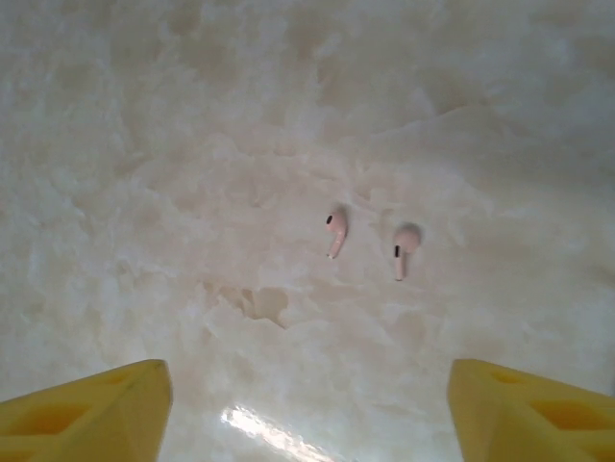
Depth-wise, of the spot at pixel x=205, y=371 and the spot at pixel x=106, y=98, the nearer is the spot at pixel x=205, y=371.
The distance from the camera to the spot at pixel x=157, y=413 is 3 inches.
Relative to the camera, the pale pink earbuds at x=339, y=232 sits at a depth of 10 inches.
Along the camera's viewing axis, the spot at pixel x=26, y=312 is 15 inches out.
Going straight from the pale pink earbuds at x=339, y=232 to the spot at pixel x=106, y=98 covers 11 inches.
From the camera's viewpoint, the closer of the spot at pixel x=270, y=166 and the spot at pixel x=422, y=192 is the spot at pixel x=422, y=192.
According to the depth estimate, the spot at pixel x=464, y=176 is 10 inches from the camera.
